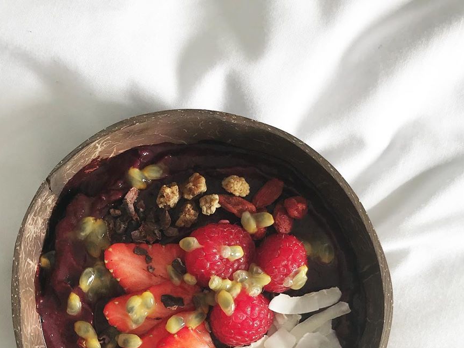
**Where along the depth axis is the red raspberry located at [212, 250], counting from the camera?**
approx. 30.6 cm

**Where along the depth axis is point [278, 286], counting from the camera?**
approx. 31.4 cm

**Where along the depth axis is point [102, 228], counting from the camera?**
approx. 31.7 cm

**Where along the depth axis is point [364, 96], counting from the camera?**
approx. 33.2 cm

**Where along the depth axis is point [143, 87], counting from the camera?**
approx. 32.8 cm

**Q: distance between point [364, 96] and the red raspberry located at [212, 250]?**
approx. 8.8 cm

